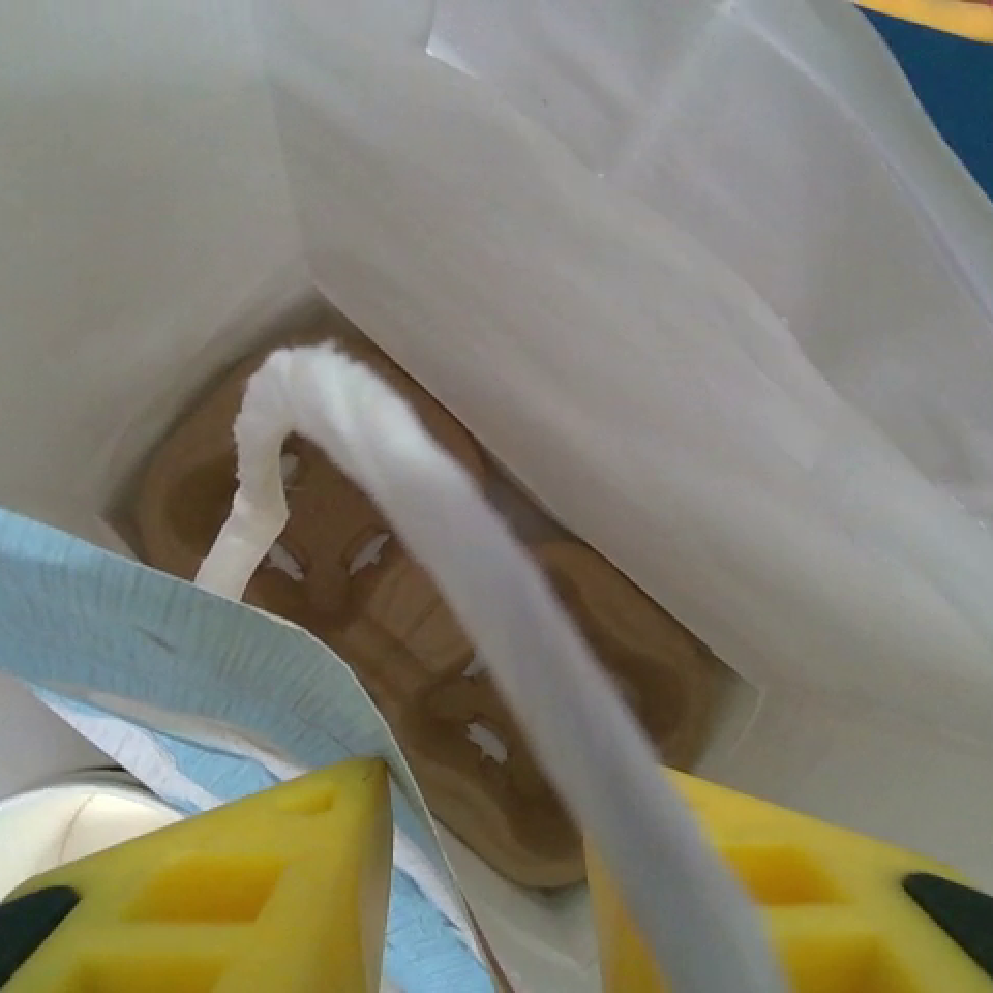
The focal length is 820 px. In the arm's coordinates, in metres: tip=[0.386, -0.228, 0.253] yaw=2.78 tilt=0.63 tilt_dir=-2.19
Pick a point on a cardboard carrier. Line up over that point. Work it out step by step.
Cardboard carrier: at (431, 642)
Going straight down, the gripper lands at: (386, 683)
Offset right in the picture ≈ 0.017 m
Offset up in the picture ≈ 0.015 m
Picture right, in the arm's axes = (cos(yaw), sin(yaw)) = (cos(2.78), sin(2.78)) = (-0.935, 0.354)
Picture up, in the arm's axes = (-sin(yaw), cos(yaw)) = (-0.354, -0.935)
Move = offset right × picture right + offset up × picture up = 0.017 × (-0.935, 0.354) + 0.015 × (-0.354, -0.935) = (-0.021, -0.008) m
Target = tip + move = (0.386, -0.228) + (-0.021, -0.008) = (0.365, -0.236) m
Length of the move = √((-0.021)² + (-0.008)²) = 0.022 m
Lined up before the move (within 0.02 m)? 0.022 ≥ 0.02, so no
